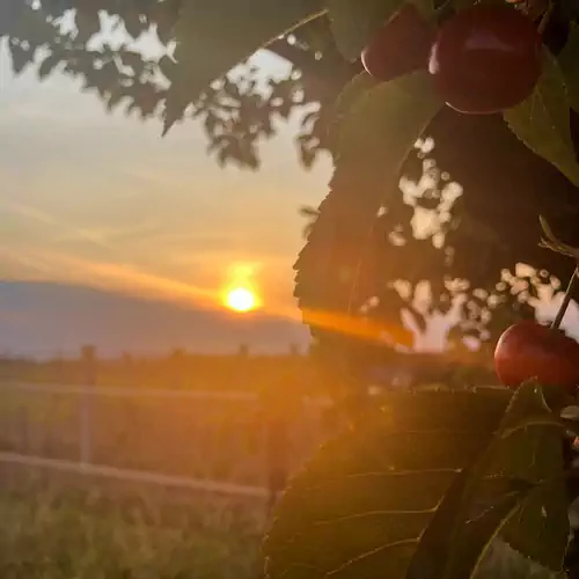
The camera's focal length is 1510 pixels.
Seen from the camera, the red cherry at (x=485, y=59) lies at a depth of 29 cm.
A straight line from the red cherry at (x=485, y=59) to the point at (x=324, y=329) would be 7 cm long.
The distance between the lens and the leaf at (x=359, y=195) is 31 cm.
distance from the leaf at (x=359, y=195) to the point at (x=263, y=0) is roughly 4 cm
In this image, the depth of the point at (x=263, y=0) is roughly 29 cm.
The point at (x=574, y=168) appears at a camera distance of 32 cm.
